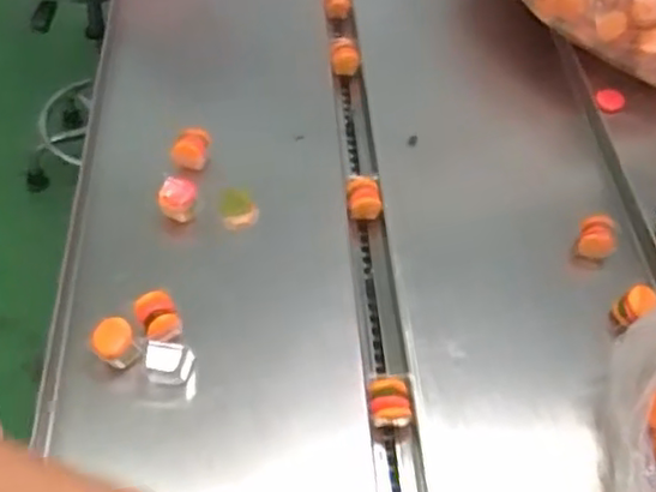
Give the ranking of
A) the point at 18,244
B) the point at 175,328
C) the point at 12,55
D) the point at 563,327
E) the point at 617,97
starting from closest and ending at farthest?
1. the point at 175,328
2. the point at 617,97
3. the point at 563,327
4. the point at 18,244
5. the point at 12,55

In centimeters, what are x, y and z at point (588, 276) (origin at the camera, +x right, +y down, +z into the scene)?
(36.1, 4.2, 105.5)

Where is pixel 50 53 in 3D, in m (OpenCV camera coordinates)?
(-0.681, -0.473, 1.868)

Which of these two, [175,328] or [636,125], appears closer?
[175,328]

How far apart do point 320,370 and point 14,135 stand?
4.747ft

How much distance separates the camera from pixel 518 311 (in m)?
1.12

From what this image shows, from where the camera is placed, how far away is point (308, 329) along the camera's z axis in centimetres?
60.6

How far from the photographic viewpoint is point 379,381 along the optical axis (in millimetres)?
564

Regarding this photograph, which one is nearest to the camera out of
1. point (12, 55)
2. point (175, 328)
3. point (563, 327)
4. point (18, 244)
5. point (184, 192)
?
point (175, 328)

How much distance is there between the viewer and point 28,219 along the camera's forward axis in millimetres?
1659

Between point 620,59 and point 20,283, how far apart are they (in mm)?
1249

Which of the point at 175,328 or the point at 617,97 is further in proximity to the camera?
the point at 617,97

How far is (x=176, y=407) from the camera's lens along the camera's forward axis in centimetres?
57.9

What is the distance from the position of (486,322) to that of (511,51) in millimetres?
380

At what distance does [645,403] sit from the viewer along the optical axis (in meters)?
0.51

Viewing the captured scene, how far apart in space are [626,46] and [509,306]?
1.586 feet

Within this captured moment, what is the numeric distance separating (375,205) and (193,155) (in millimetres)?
170

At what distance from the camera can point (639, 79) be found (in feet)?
2.52

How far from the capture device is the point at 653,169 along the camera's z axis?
821 mm

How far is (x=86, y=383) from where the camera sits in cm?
57.4

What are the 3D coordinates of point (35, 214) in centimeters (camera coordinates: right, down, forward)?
(-64.2, -7.0, 166.8)

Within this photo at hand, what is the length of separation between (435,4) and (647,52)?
0.47 m

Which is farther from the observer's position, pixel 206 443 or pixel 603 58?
pixel 603 58
